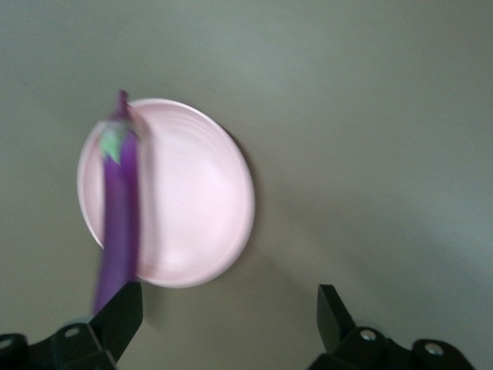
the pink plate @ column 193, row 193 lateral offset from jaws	left 5.0 centimetres
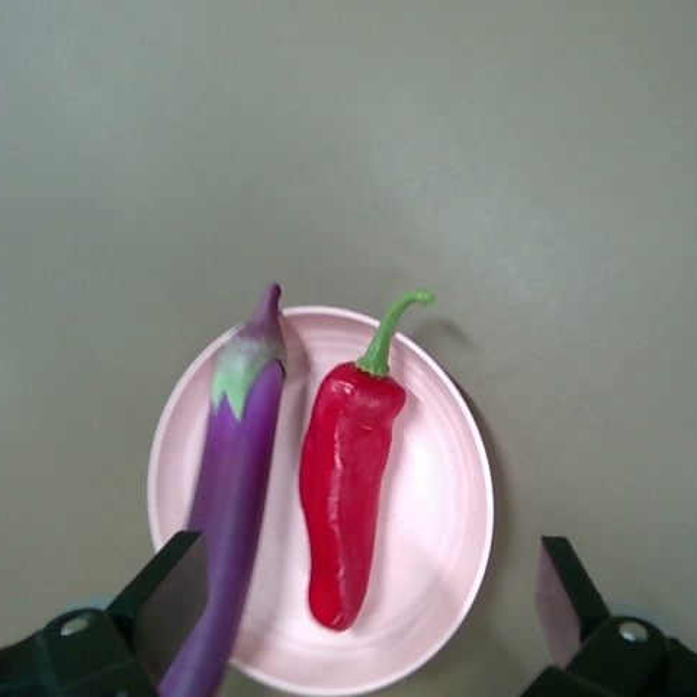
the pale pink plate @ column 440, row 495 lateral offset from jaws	right 2.7 centimetres
